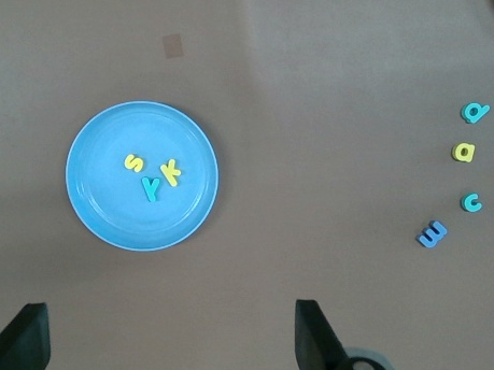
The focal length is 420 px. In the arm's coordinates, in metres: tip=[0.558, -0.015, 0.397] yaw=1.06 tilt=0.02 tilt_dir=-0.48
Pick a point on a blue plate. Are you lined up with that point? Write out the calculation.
Blue plate: pixel (112, 201)
Going straight down, the gripper lands at: (192, 165)
Gap right in the image ≈ -0.109 m
Gap up in the image ≈ -0.046 m
Image right, in the arm's axes = (cos(yaw), sin(yaw)) = (cos(1.06), sin(1.06)) = (0.489, 0.872)
Image up, in the arm's axes = (-sin(yaw), cos(yaw)) = (-0.872, 0.489)
Move = gap right × image right + gap up × image up = -0.109 × (0.489, 0.872) + (-0.046) × (-0.872, 0.489) = (-0.013, -0.118) m
Target = tip + move = (0.558, -0.015) + (-0.013, -0.118) = (0.545, -0.133) m
Length of the move = √((-0.013)² + (-0.118)²) = 0.119 m
Lined up (within 0.02 m)? 0.119 ≥ 0.02, so no
